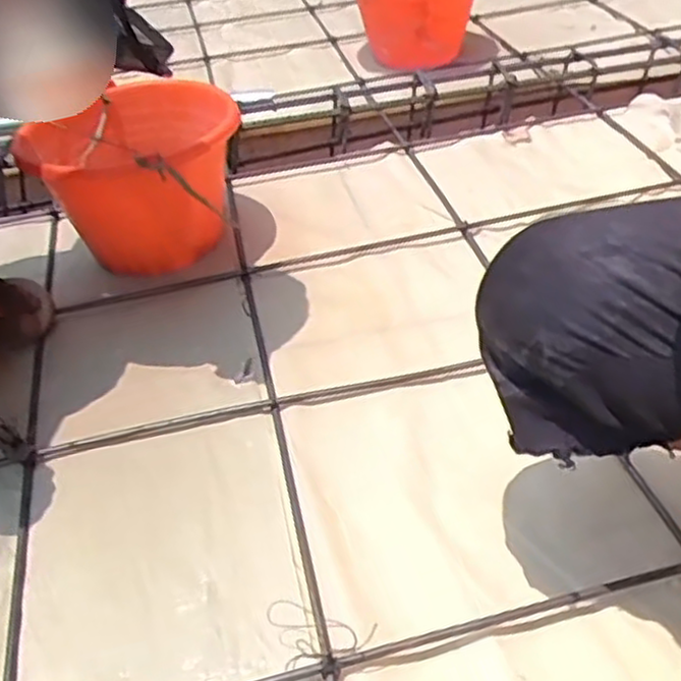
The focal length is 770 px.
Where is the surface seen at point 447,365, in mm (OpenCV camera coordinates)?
(100, 24, 719)

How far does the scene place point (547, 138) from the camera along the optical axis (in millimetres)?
1079

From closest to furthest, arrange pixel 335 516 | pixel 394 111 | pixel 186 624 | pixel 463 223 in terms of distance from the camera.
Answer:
pixel 186 624 < pixel 335 516 < pixel 463 223 < pixel 394 111

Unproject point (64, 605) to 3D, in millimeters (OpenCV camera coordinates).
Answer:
(-199, 191, 551)

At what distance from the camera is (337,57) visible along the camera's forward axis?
1304 mm

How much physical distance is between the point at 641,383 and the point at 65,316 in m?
0.589

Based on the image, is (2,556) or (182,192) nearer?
(2,556)

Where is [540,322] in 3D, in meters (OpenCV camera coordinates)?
(0.109, -0.010, 0.420)

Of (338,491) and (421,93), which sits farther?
(421,93)

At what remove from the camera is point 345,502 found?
62.9 cm

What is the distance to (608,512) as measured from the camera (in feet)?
2.037

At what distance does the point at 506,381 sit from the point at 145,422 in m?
0.351

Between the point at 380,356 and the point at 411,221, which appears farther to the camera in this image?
the point at 411,221

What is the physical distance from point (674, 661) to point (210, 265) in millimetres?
581

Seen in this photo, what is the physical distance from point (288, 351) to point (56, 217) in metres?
0.373

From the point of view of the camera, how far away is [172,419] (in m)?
0.677

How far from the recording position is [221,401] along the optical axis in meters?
0.689

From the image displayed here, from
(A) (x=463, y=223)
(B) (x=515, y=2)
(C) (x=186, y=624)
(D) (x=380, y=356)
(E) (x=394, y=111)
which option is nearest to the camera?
(C) (x=186, y=624)

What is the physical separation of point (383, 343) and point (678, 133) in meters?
0.566

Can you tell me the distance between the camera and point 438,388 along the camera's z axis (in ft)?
2.339

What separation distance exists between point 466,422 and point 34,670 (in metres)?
0.393

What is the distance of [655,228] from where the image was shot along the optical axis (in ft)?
1.362

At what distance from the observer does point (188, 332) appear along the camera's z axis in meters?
0.780
